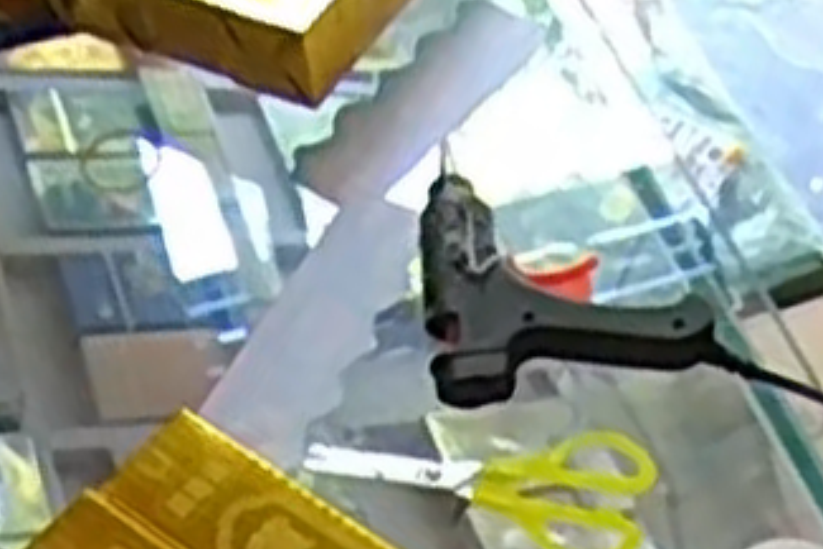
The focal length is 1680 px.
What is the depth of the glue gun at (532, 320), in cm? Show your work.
Endpoints: (423, 317), (715, 317)
Physical size ≈ 11.4 cm
Size in the image = 715 − 423 = 292 px
Distance from the camera = focal length × physical size / size in the image = 1680 × 11.4 / 292 = 65.6 cm
